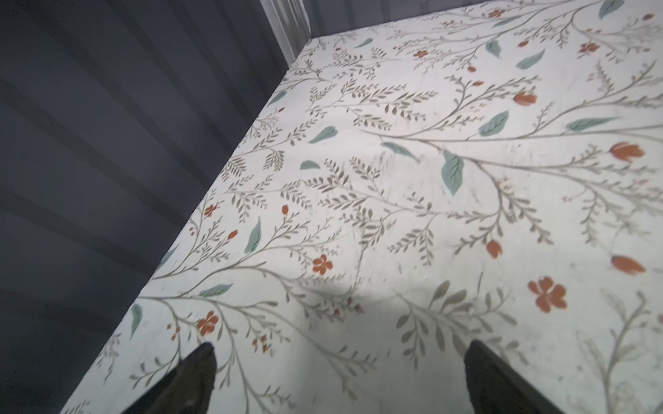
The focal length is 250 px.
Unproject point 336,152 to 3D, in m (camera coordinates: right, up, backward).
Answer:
(0.005, 0.047, -0.236)

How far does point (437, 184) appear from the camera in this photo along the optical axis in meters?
0.181

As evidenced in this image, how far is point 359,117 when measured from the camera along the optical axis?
255mm

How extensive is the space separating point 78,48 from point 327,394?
1.017ft

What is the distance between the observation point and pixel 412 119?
0.748 feet

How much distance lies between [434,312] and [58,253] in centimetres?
29.3

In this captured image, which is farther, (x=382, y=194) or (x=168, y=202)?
(x=168, y=202)

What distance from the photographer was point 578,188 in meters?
0.146

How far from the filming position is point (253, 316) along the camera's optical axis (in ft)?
0.564

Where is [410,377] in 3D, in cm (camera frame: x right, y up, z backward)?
(4.0, -8.0, -12.4)

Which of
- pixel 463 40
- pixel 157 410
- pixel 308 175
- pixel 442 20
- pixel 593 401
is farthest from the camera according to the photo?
pixel 442 20

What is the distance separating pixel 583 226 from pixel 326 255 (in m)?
0.151

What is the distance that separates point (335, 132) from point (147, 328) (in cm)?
22.1

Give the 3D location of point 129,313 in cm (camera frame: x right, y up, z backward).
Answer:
(-16.5, -8.2, -21.0)

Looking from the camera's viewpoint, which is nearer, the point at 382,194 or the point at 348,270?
the point at 348,270

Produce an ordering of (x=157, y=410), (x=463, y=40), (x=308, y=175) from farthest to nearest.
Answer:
(x=463, y=40), (x=308, y=175), (x=157, y=410)

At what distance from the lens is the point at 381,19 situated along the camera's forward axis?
396 millimetres

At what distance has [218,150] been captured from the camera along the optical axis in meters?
0.342

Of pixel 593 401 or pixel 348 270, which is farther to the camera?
pixel 348 270

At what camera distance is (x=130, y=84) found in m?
0.251

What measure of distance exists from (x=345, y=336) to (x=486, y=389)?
0.080m

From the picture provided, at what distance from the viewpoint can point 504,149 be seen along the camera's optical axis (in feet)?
0.585

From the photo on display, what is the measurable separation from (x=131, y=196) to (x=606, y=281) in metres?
0.364
